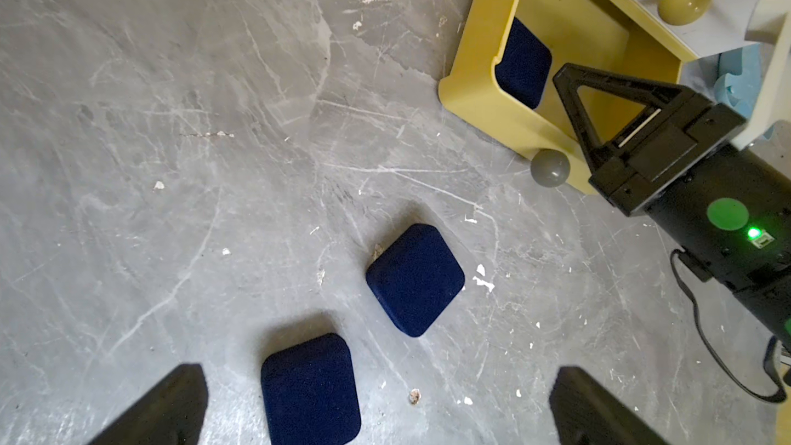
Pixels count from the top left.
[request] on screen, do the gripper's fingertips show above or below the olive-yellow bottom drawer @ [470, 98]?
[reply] below
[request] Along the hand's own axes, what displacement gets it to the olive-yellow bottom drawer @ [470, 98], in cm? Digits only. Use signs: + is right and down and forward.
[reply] 7.0, -1.7, 19.5
